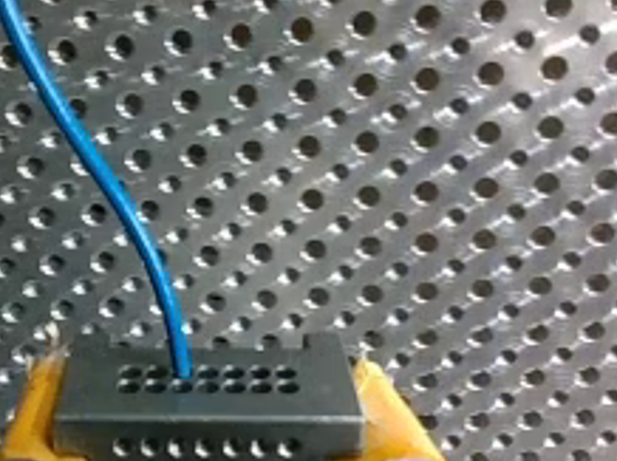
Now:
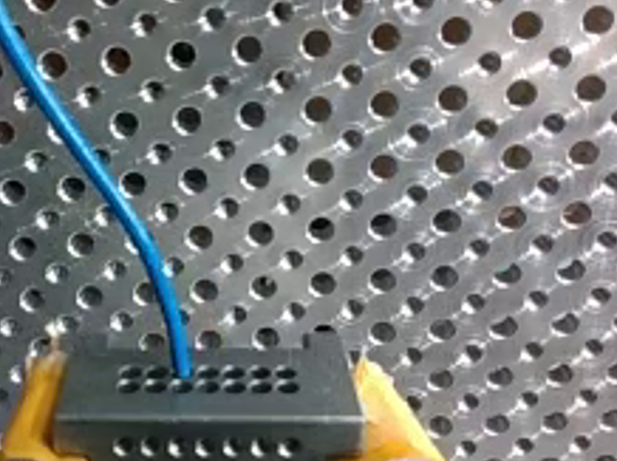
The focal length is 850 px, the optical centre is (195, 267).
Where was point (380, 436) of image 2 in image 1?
on the gripper
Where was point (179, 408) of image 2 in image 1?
on the gripper
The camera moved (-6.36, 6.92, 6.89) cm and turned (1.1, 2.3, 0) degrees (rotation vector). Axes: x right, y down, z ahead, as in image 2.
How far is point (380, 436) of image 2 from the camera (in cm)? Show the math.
Same point in image 1: it moves with the camera, so can't triangulate
Depth ≈ 11.7 cm
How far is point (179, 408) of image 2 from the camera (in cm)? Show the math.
Same point in image 1: it moves with the camera, so can't triangulate
Depth ≈ 11.4 cm
